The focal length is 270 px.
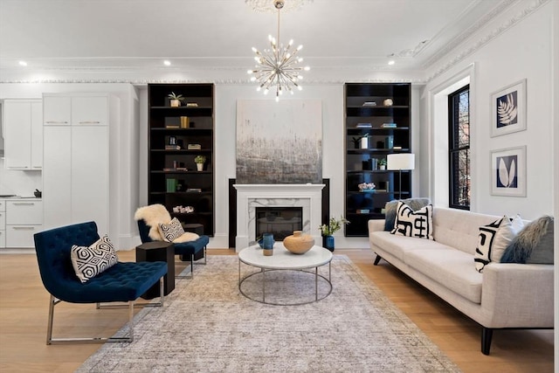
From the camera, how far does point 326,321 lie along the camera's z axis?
2.25m

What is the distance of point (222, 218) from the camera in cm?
491

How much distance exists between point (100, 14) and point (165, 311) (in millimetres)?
3455

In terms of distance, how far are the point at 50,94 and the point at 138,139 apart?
1419mm

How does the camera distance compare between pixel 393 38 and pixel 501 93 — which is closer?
pixel 501 93

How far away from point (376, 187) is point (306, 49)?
2.68 metres

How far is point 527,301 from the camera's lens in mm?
1787

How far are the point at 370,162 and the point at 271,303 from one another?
10.9 feet

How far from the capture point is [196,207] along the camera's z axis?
16.5 ft

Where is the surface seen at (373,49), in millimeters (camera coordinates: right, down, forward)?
(1433, -2093, 4184)

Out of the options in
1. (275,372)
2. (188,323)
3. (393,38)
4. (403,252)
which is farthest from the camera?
(393,38)

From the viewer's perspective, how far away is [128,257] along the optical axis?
4.29 meters

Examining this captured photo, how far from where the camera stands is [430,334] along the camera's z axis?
2.10 meters

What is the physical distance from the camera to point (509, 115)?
2.99 metres

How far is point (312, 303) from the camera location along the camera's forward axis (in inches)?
102

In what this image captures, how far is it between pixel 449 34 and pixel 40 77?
6.56 metres

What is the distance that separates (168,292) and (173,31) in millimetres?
3260

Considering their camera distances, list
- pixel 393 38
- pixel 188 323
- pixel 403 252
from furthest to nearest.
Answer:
pixel 393 38 > pixel 403 252 > pixel 188 323

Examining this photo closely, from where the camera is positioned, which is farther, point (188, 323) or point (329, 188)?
point (329, 188)

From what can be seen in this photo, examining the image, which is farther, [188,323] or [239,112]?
[239,112]

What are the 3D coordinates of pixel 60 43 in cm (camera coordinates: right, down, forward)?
(-316, -207, 396)

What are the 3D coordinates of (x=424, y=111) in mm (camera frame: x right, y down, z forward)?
(2558, -1329, 4852)

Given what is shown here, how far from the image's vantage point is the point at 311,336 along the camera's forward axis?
6.66 ft
